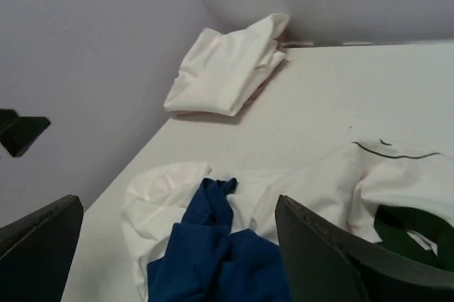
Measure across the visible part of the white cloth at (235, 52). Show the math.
True span ≈ 25.6 cm
Opposite edges: (187, 110), (267, 16)
Span in pixels = √((267 − 187)² + (110 − 16)²) = 123 px
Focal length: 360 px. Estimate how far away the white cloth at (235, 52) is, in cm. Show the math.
Depth = focal length × true span / span in pixels = 360 × 25.6 / 123 = 74.9 cm
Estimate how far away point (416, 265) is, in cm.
8.0
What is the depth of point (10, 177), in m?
0.849
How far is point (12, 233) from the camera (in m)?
0.099
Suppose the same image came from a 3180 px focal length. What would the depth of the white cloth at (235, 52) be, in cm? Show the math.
Depth = focal length × true span / span in pixels = 3180 × 25.6 / 123 = 661.9 cm
